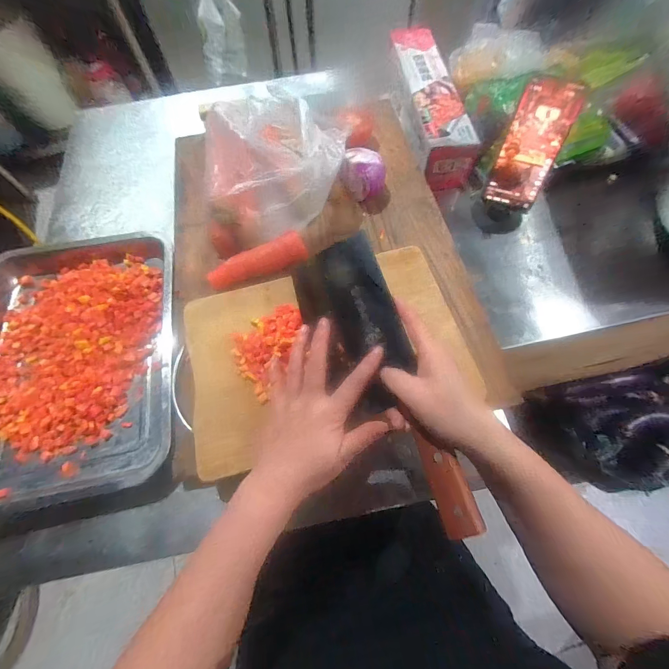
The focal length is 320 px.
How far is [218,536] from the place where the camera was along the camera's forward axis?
10.59 inches

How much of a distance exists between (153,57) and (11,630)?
1.932 m

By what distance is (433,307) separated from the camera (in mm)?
384

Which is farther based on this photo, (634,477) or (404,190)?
(634,477)

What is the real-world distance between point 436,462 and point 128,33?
5.862ft

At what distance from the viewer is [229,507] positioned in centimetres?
27.9

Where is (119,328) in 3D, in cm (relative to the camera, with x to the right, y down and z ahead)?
(-27.9, -0.8, 41.8)

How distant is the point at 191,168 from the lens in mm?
501

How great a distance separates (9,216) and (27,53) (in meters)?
0.615

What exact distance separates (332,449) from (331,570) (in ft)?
0.613

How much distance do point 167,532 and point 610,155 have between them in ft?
2.923

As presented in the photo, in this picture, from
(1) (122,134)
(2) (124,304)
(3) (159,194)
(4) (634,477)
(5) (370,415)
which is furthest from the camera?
(4) (634,477)

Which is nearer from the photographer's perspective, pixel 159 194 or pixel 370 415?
pixel 370 415

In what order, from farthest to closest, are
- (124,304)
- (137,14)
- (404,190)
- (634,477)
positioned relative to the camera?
(137,14)
(634,477)
(404,190)
(124,304)

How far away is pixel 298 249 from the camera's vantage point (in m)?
0.409

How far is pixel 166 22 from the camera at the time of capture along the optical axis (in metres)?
1.193

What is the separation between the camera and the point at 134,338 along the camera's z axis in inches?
16.57

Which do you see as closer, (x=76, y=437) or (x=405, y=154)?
(x=76, y=437)

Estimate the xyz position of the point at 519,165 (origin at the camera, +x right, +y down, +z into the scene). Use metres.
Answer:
(0.252, -0.230, 0.437)

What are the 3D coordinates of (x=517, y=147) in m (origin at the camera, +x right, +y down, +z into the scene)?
(0.244, -0.250, 0.430)

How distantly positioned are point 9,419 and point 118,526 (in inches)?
7.22

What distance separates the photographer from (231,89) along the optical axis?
31.16 inches

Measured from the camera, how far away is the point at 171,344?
0.394m
